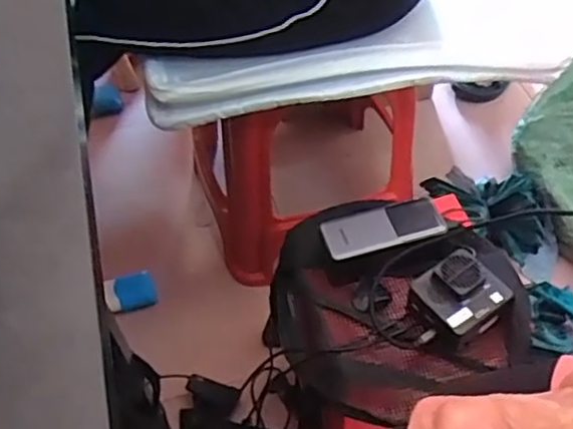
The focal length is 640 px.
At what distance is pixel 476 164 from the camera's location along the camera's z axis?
1497 mm

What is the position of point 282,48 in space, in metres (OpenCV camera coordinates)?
(-0.004, -0.188, 0.729)

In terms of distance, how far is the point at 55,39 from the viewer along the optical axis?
297mm

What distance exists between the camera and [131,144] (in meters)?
1.39

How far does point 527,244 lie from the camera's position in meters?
1.08

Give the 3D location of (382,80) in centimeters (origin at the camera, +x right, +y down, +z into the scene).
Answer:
(11.3, -15.7, 74.9)

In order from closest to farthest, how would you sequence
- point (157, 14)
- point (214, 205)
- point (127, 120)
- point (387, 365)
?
point (387, 365) < point (157, 14) < point (214, 205) < point (127, 120)

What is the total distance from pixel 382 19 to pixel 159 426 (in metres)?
0.62

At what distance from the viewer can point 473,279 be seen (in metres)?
0.62

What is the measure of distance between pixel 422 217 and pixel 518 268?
470 millimetres

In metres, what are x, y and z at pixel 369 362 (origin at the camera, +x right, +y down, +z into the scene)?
(0.082, 0.147, 0.633)

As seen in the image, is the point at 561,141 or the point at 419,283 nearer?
the point at 419,283

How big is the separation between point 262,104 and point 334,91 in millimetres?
86

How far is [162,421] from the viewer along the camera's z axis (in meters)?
0.92

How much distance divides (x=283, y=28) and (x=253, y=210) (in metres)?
0.40

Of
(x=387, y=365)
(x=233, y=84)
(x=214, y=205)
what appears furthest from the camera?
(x=214, y=205)

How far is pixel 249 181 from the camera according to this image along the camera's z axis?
1015mm

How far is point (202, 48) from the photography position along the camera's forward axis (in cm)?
73.2

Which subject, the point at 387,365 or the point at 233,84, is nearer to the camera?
the point at 387,365

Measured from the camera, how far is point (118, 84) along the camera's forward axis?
144.2 cm

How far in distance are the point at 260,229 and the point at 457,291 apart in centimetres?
48.8

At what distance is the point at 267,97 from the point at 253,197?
30.6 cm

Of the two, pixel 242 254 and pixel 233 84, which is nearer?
pixel 233 84
